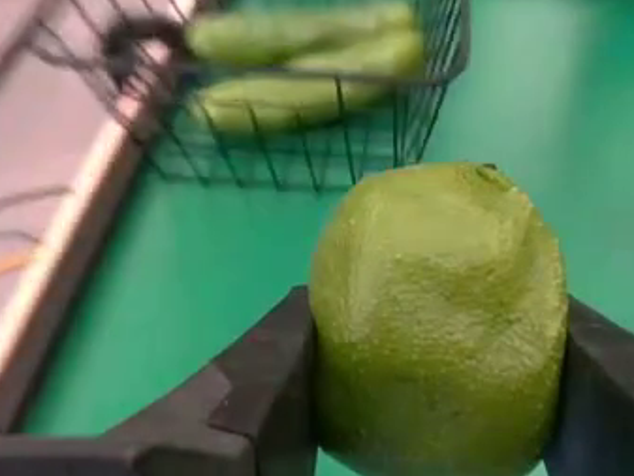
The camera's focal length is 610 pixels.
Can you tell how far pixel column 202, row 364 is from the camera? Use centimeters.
34.1 cm
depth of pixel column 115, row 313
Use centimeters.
36.4 cm
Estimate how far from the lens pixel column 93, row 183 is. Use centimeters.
40.1 cm
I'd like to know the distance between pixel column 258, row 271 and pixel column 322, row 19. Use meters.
0.192 m
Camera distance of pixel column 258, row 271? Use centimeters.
36.9 cm
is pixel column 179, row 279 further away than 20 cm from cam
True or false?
true
